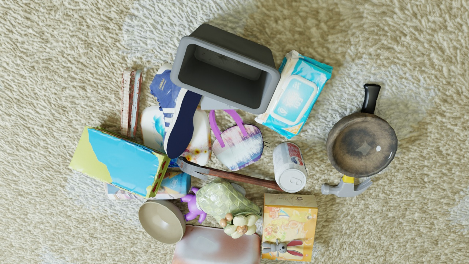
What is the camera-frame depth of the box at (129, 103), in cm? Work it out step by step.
Edges: (132, 68), (127, 136)
True span parallel to the image plane ≈ 17.4 cm
Span in the image = √((132 - 127)² + (136 - 68)²) = 68 px
Focal length ≈ 340 px
Depth = focal length × true span / span in the image = 340 × 17.4 / 68 = 87.0 cm
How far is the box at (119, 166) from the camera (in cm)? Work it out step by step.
Edges: (77, 145), (162, 179)
True span parallel to the image plane ≈ 23.6 cm
Span in the image = √((162 - 77)² + (179 - 145)²) = 92 px
Depth = focal length × true span / span in the image = 340 × 23.6 / 92 = 87.2 cm
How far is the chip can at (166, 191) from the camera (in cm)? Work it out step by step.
Edges: (105, 186), (191, 185)
True span parallel to the image plane ≈ 24.1 cm
Span in the image = √((191 - 105)² + (186 - 185)²) = 86 px
Depth = focal length × true span / span in the image = 340 × 24.1 / 86 = 95.3 cm
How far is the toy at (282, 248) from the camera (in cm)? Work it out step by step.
Edges: (262, 243), (302, 244)
True span parallel to the image plane ≈ 11.0 cm
Span in the image = √((302 - 262)² + (244 - 243)²) = 40 px
Depth = focal length × true span / span in the image = 340 × 11.0 / 40 = 93.5 cm
